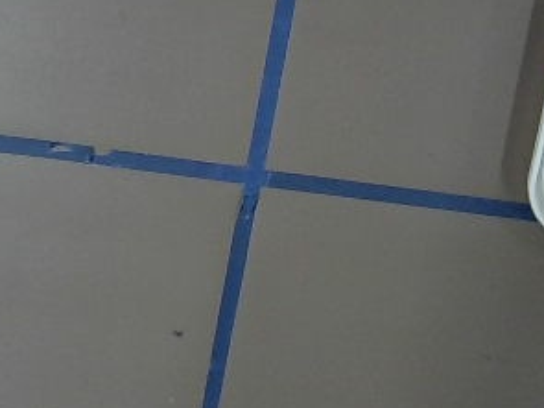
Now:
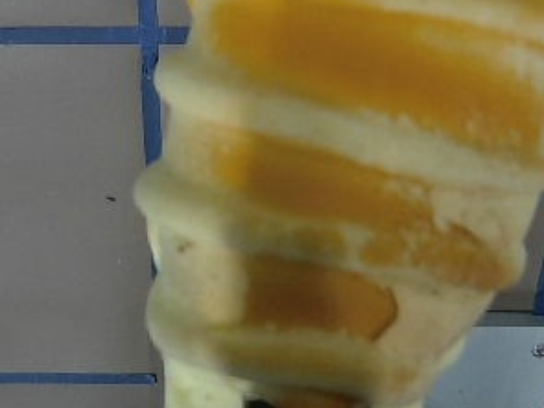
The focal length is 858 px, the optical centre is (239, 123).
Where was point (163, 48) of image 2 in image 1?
[264, 191]
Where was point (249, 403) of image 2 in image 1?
moved
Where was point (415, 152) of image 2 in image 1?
out of view
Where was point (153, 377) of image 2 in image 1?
out of view
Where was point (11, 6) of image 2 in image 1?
[128, 131]
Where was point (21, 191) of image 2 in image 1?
[89, 315]
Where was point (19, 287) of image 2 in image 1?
out of view
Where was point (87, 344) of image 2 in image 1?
out of view
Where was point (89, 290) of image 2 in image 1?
out of view
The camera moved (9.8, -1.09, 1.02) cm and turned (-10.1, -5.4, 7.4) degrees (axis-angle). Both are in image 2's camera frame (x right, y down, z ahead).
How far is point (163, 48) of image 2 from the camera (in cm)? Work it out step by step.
Match in image 1: (264, 191)
Lens distortion: small
With the camera's turn undone = (264, 191) rotated by (10.1, 5.4, -7.4) degrees = (344, 30)
Parallax in x = 344 − 163 = 181 px
Pixels from centre = 344 − 239 = 105 px
Depth = (focal length × move right − pixels from centre × move ahead) / parallax = (858 × 9.8 − 105 × 1.02) / 181 = (8408.4 − 107.1) / 181 = 8301.3 / 181 = 45.9 cm
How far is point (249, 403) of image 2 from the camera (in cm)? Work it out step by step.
Match in image 1: it moved, so can't triangulate
Depth ≈ 14.8 cm
